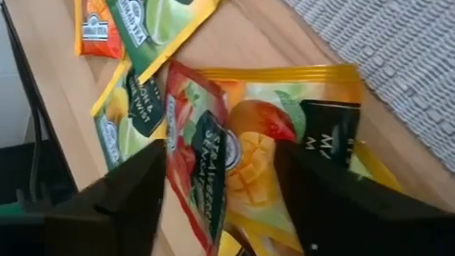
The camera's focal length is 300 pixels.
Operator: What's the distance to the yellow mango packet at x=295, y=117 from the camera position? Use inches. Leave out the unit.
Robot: 4.2
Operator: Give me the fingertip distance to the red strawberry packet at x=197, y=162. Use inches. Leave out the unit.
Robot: 0.6
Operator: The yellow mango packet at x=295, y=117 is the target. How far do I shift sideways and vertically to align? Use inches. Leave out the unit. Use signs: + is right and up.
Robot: (0.9, 0.5)
